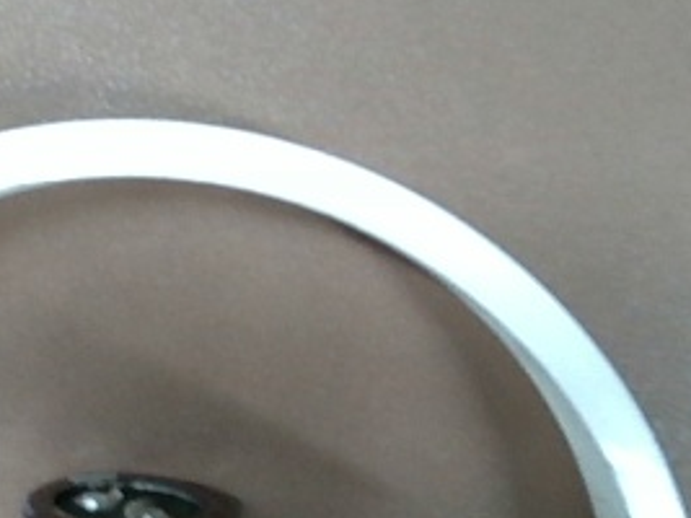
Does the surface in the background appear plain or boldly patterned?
Plain, with faint mottling
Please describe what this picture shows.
The picture shows a slightly blurry view of a curved white band arching across a plain brownish surface, with part of a dark, rounded object containing shiny details visible at the bottom edge.
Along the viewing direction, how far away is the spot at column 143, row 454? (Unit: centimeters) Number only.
15.7
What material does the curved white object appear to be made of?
Possibly smooth plastic
